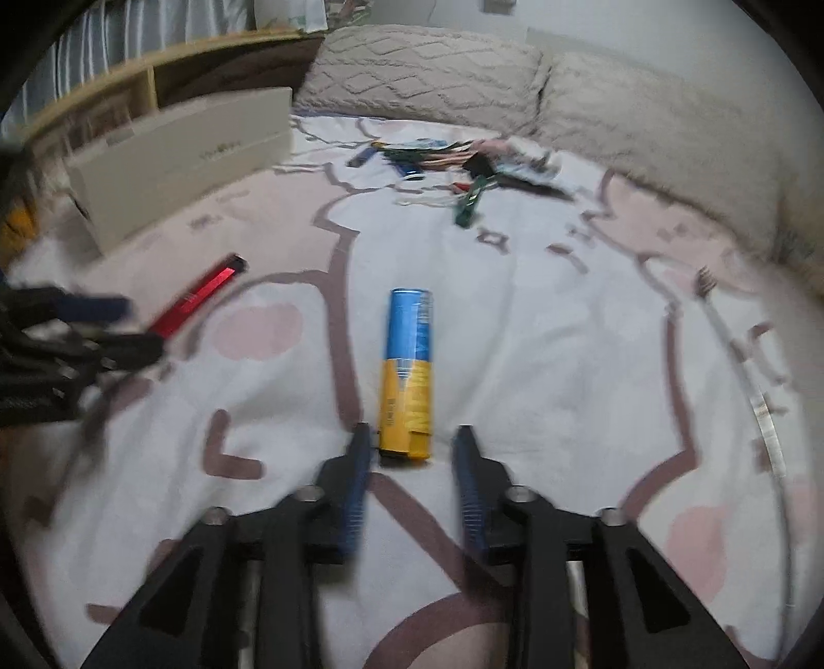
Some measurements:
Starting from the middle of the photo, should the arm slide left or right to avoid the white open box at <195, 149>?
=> right
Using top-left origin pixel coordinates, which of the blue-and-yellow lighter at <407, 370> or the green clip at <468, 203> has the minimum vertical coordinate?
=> the green clip
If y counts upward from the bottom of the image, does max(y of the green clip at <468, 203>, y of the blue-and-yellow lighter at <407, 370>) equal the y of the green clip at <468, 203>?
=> yes
